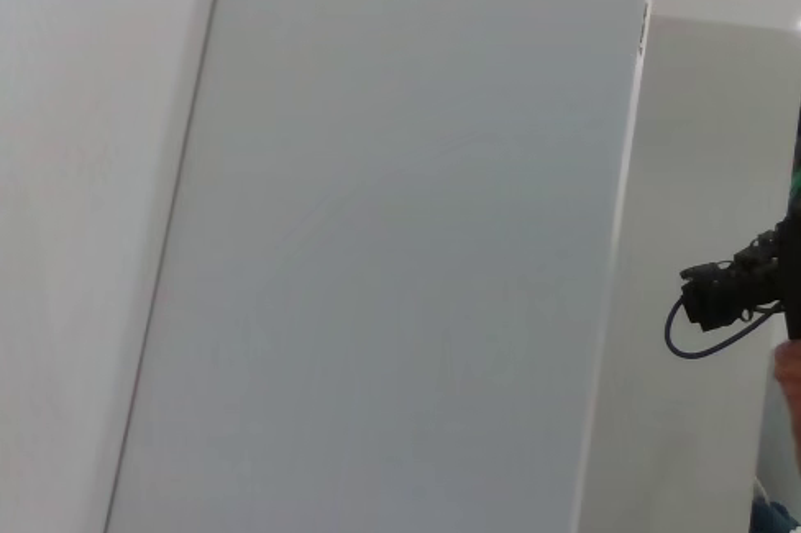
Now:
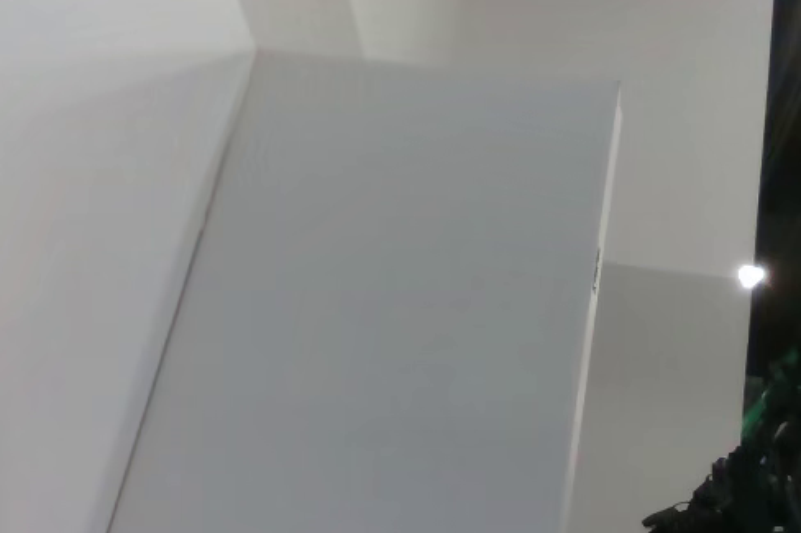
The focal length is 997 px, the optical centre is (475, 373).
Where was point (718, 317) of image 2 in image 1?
[770, 74]
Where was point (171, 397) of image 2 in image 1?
[200, 179]
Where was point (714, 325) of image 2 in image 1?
[766, 83]
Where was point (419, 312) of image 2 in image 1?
[453, 81]
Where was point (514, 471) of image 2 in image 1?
[556, 251]
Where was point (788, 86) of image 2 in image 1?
out of view
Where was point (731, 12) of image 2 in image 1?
out of view
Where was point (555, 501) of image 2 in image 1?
[598, 280]
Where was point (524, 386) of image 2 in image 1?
[566, 160]
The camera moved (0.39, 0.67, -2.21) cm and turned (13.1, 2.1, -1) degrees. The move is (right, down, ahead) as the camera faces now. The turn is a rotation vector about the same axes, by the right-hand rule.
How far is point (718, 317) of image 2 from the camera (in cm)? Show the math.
In image 1: (770, 74)
Lens distortion: small
Without the rotation = (770, 74) rotated by (-13.1, -2.1, 1) degrees = (723, 317)
Disparity in x = 723 − 718 = 5 px, too small to triangulate
Estimated depth ≈ 203.4 cm
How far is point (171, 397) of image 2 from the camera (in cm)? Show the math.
In image 1: (200, 179)
Lens distortion: small
Without the rotation = (200, 179) rotated by (-13.1, -2.1, 1) degrees = (167, 404)
Disparity in y = 404 − 397 = 7 px, too small to triangulate
Estimated depth ≈ 91.7 cm
